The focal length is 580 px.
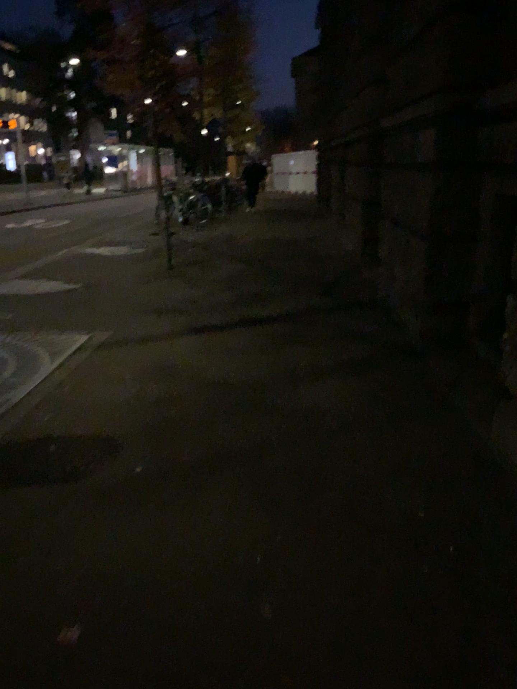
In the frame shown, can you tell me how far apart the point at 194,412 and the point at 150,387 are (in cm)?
51

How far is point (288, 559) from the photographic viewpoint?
6.66 feet

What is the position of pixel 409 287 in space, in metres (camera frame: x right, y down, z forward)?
(1.19, -0.38, 4.51)

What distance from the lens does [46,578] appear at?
193cm

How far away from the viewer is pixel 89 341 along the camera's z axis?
4746 mm

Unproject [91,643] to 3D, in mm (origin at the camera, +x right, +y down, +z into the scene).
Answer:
(-479, 885, 1666)

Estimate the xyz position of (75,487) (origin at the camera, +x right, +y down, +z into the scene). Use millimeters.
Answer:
(-791, 653, 2508)

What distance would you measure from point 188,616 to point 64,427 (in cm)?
163

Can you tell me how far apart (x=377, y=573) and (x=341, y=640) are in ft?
1.09

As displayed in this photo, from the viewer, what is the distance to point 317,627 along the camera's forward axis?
1.73 m

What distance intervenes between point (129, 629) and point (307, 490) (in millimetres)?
992

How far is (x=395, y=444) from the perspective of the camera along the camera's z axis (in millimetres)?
2879

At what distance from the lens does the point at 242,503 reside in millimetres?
2383

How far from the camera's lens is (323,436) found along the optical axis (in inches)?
117

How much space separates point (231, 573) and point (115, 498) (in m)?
0.69

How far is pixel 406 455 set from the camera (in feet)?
9.08

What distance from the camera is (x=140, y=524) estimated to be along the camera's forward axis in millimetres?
2230
